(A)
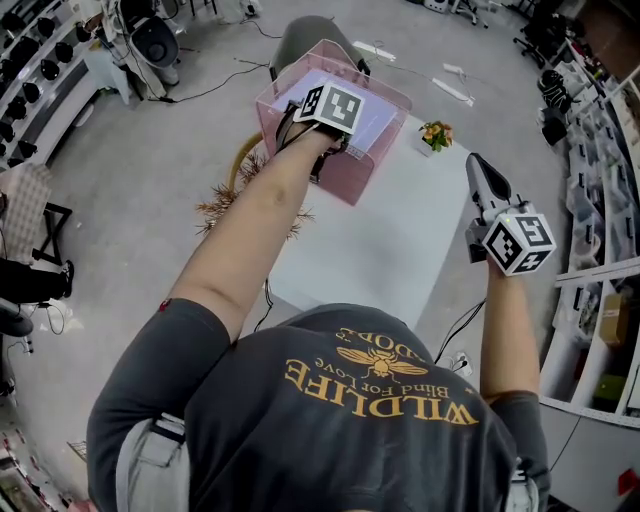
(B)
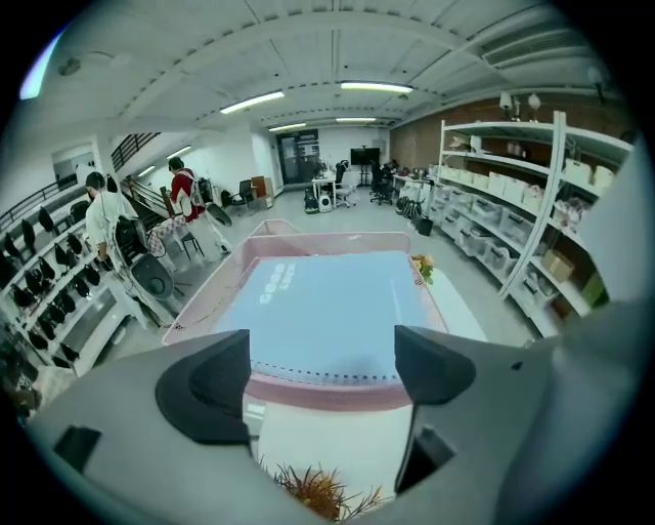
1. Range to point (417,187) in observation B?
3.4 meters
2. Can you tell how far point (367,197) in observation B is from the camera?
5.2 meters
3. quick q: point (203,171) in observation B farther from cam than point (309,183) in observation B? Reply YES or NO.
NO
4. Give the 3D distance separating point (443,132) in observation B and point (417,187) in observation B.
1.5 meters
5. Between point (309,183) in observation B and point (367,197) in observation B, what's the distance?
3.1 meters
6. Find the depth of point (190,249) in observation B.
2.8 meters
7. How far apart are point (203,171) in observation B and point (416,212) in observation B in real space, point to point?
6.7 meters
